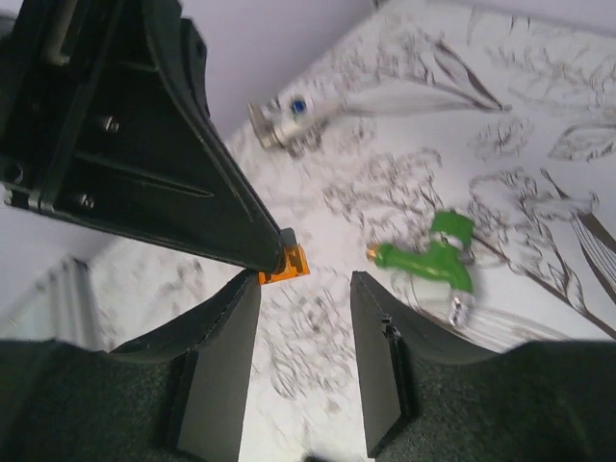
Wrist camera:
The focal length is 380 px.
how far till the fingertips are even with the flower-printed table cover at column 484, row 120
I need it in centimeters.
approximately 28.9cm
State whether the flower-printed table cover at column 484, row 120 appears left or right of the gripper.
right
